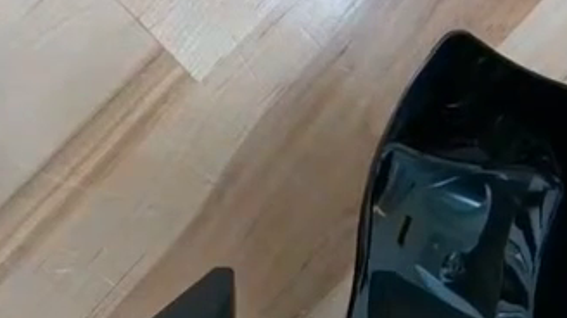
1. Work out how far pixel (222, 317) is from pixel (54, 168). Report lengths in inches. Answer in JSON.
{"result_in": 2.0}
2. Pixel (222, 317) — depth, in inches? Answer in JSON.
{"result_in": 3.3}
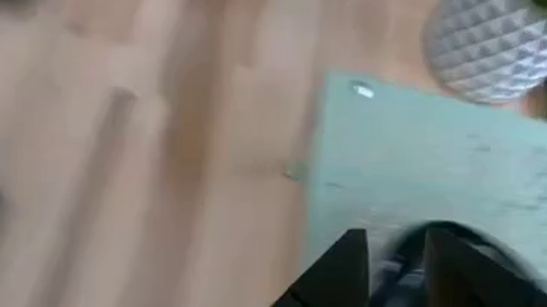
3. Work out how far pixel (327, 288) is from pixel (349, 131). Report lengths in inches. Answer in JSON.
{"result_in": 7.5}
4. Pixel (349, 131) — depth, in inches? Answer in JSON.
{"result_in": 10.2}
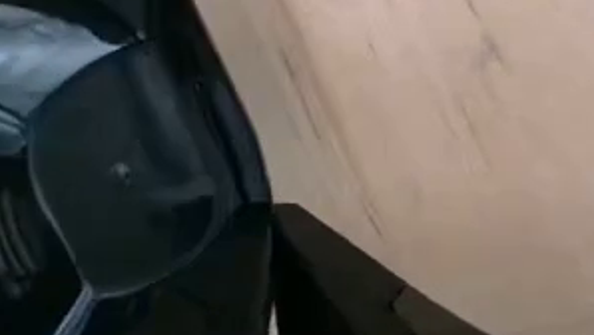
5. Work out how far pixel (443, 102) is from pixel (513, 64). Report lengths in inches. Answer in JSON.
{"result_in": 0.5}
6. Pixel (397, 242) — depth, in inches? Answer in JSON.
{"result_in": 4.6}
